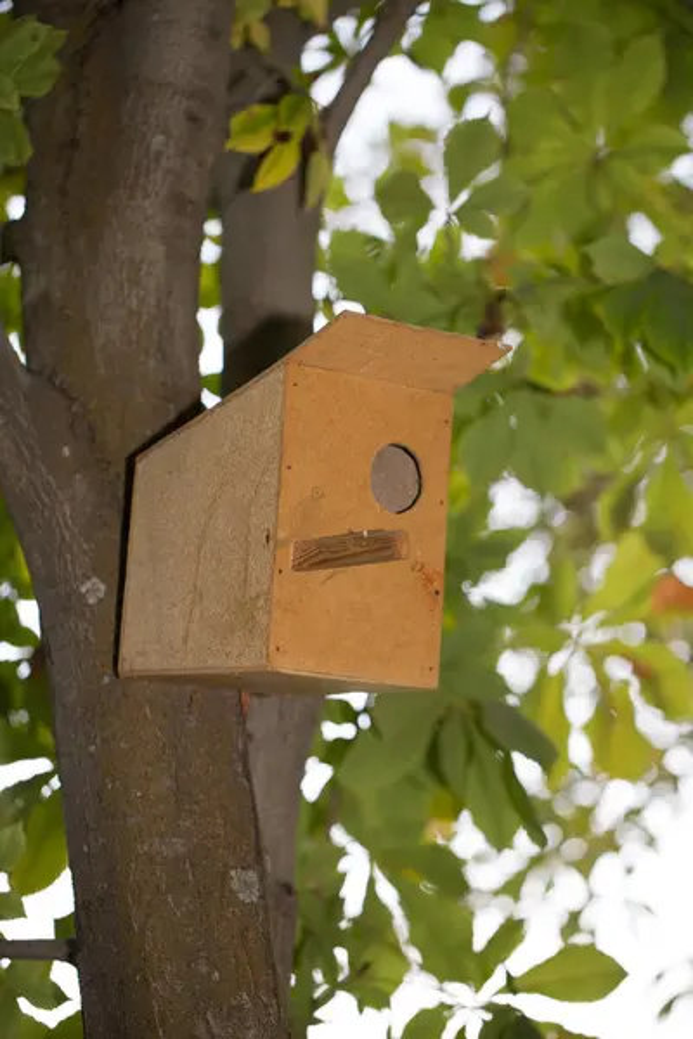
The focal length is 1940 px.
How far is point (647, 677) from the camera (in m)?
2.080
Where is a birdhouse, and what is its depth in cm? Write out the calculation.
Pixel: (304, 518)
Edges: (186, 677), (442, 335)
Apparent span = √((442 - 186)² + (677 - 335)²) = 427 px
True span ≈ 34.6 cm
Depth = focal length · true span / apparent span = 1940 · 34.6 / 427 = 157.2 cm
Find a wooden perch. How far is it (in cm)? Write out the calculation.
Pixel: (349, 549)
Edges: (291, 558), (408, 542)
Apparent span = √((408 - 291)² + (558 - 542)²) = 118 px
True span ≈ 8.6 cm
Depth = focal length · true span / apparent span = 1940 · 8.6 / 118 = 141.4 cm
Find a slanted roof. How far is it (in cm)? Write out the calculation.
Pixel: (397, 352)
Edges: (293, 350), (503, 355)
Apparent span = √((503 - 293)² + (355 - 350)²) = 210 px
True span ≈ 16.5 cm
Depth = focal length · true span / apparent span = 1940 · 16.5 / 210 = 152.4 cm
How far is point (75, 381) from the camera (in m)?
1.764
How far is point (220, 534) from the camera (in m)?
1.600
